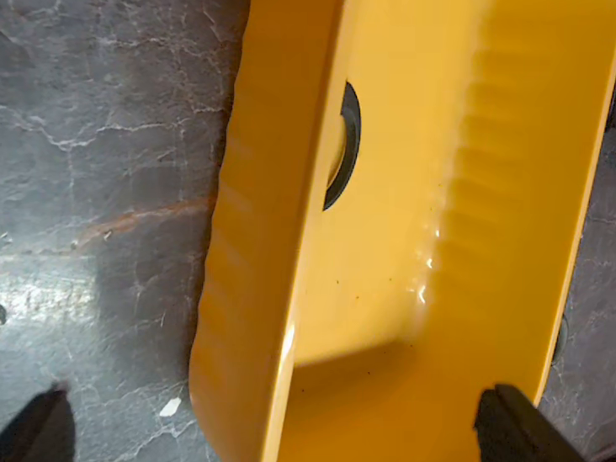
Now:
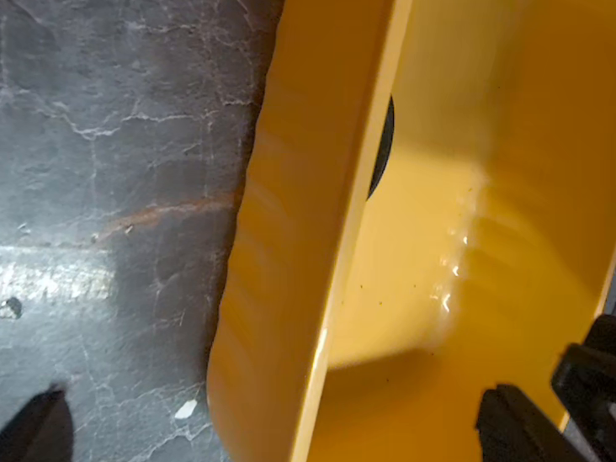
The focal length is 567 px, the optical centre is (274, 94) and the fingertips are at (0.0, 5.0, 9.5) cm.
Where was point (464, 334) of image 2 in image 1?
[440, 325]
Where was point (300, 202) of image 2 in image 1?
[266, 201]
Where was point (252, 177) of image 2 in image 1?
[224, 180]
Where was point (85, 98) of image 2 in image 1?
[60, 111]
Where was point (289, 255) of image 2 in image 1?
[258, 252]
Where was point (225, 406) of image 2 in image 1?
[208, 403]
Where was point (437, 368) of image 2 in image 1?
[415, 358]
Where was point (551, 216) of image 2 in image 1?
[516, 207]
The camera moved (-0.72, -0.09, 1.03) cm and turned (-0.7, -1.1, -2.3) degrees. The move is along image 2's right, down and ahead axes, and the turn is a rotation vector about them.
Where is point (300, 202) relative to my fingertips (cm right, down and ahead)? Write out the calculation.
Same point in image 1: (266, 201)
Lens distortion: small
Corrected for the turn = (266, 201) rotated by (0.7, 1.1, 2.3) degrees = (273, 194)
Parallax in x = 273 − 300 = -27 px
Pixels from centre = 273 − 274 = -1 px
Depth = (focal length × move right − pixels from centre × move ahead) / parallax = (567 × (-0.72) − (-1) × 1.03) / (-27) = (-408.24 − (-1.03)) / (-27) = -407.21 / (-27) = 15.1 cm
Right of the camera ≈ 0.7 cm
Down from the camera ≈ 2.7 cm
Offset = (right, down, depth) − fingertips = (0.7, 2.7, 15.1) − (0.0, 5.0, 9.5) = (0.7, -2.3, 5.6) cm
Is that point where the fingertips would close? no
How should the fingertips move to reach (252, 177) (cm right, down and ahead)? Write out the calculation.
Same point in image 1: (224, 180)
Lens distortion: small
Corrected for the turn = (224, 180) rotated by (0.7, 1.1, 2.3) degrees = (232, 171)
Parallax in x = 232 − 252 = -20 px
Pixels from centre = 232 − 274 = -42 px
Depth = (focal length × move right − pixels from centre × move ahead) / parallax = (567 × (-0.72) − (-42) × 1.03) / (-20) = (-408.24 − (-43.26)) / (-20) = -364.98 / (-20) = 18.2 cm
Right of the camera ≈ -0.7 cm
Down from the camera ≈ 2.5 cm
Offset = (right, down, depth) − fingertips = (-0.7, 2.5, 18.2) − (0.0, 5.0, 9.5) = (-0.7, -2.5, 8.7) cm
Is that point where the fingertips would close? no
